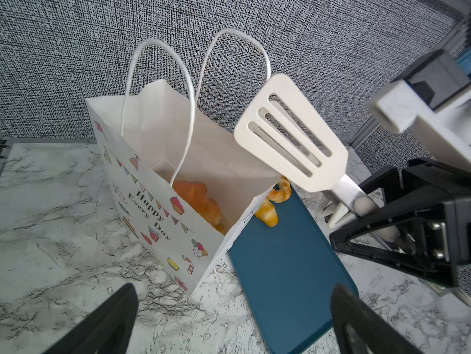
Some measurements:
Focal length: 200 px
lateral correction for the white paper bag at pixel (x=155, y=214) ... left
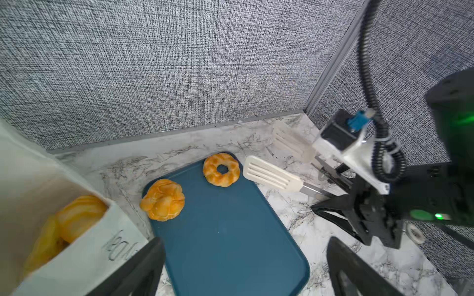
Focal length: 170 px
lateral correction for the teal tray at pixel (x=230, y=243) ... left
